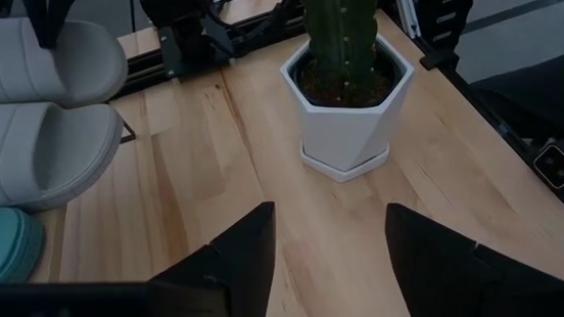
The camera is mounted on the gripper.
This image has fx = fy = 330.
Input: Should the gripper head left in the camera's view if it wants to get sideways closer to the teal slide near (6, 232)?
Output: yes
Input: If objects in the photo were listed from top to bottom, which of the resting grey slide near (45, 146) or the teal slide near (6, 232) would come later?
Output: the teal slide
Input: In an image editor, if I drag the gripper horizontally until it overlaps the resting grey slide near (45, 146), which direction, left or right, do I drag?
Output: left
